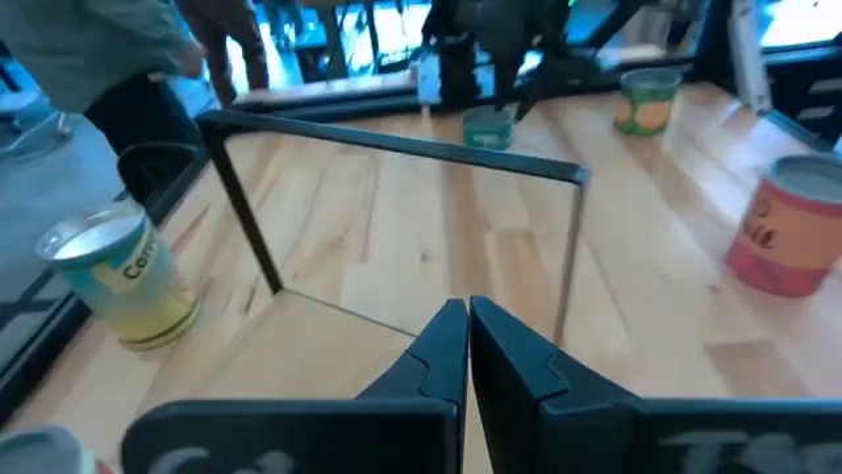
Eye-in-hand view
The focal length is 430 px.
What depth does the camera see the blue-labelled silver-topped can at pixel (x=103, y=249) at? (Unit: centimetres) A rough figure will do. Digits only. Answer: 29
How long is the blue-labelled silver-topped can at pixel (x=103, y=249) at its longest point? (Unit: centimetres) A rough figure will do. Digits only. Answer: 12
